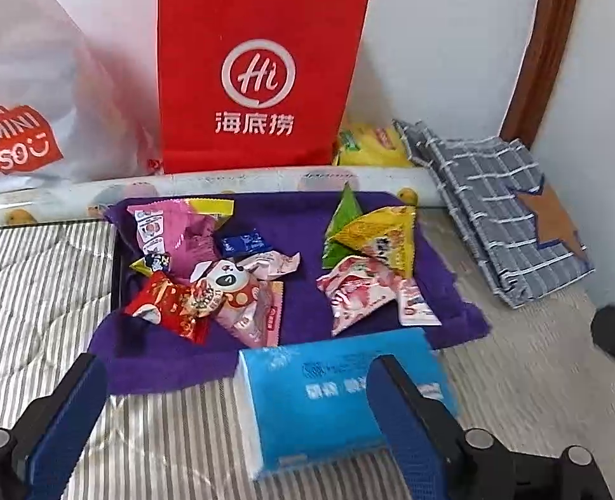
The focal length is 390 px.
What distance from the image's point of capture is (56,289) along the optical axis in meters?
0.329

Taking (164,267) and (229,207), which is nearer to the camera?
(164,267)

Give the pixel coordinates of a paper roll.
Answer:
[192, 189]

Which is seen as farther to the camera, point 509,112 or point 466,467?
point 509,112

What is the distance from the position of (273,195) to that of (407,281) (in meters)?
0.180

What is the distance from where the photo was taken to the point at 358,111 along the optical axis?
626 millimetres

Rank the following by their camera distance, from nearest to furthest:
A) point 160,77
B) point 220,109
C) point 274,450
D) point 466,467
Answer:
point 466,467
point 274,450
point 160,77
point 220,109

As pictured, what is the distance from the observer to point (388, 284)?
38.2 cm

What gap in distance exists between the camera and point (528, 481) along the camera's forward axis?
0.066 metres

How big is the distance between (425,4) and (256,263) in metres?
0.501

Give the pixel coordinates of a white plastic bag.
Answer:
(8, 94)

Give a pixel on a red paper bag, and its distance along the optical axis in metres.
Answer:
[257,81], 0.416 metres

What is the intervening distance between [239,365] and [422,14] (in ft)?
1.911

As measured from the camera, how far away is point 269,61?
0.403m

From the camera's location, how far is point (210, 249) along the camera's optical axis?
357 mm

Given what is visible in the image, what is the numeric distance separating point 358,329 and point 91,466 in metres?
0.258

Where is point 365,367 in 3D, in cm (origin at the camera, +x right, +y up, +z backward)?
(4.4, -8.4, -27.4)

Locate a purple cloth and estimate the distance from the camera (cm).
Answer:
(302,319), 36.3 cm

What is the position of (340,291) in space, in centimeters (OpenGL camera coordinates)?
(3.1, -3.8, -36.6)

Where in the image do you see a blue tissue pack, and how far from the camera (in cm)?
(340,399), 25.3 cm

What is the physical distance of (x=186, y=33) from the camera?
35.3 centimetres

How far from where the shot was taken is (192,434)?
0.873 feet
